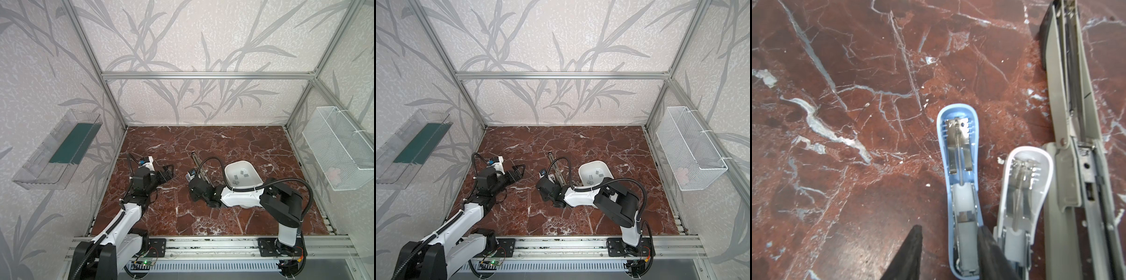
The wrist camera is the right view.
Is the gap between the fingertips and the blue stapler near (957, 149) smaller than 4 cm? No
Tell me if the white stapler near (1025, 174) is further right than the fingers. Yes
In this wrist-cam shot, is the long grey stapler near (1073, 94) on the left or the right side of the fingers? Right!
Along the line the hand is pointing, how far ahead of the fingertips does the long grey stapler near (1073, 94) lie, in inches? 2.7 in from the fingertips.
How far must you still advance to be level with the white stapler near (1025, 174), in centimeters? 2.5 cm.
